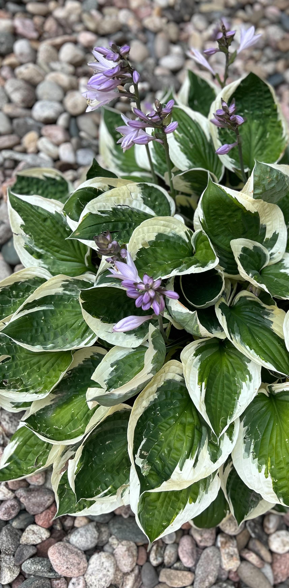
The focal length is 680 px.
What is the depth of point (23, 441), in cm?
70.8
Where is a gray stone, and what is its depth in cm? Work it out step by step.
Position in the image: (127, 530)
Edge pixels: (89, 517), (147, 540)
Apparent size = √((147 - 89)² + (540 - 517)²) = 62 px
Actual size ≈ 6.6 cm
Distance = focal length × actual size / apparent size = 680 × 6.6 / 62 = 72.4 cm
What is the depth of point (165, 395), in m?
0.641
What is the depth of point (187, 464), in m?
0.617
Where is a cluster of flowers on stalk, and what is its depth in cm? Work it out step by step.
Position in the image: (133, 283)
Edge pixels: (103, 232), (154, 317)
Apparent size = √((154 - 103)² + (317 - 232)²) = 99 px
Actual size ≈ 7.9 cm
Distance = focal length × actual size / apparent size = 680 × 7.9 / 99 = 54.3 cm
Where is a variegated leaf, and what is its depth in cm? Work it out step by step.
Position in the image: (219, 381)
Edge pixels: (205, 338), (232, 421)
Apparent size = √((232 - 205)² + (421 - 338)²) = 87 px
Actual size ≈ 8.0 cm
Distance = focal length × actual size / apparent size = 680 × 8.0 / 87 = 62.5 cm
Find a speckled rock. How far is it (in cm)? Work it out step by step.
Position in the image: (68, 560)
Edge pixels: (49, 547), (85, 571)
Apparent size = √((85 - 49)² + (571 - 547)²) = 43 px
Actual size ≈ 4.3 cm
Distance = focal length × actual size / apparent size = 680 × 4.3 / 43 = 68.0 cm
